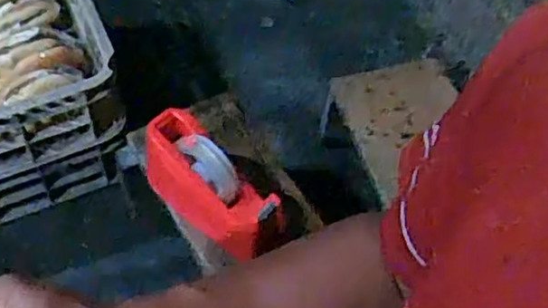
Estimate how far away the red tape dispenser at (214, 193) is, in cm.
79.0
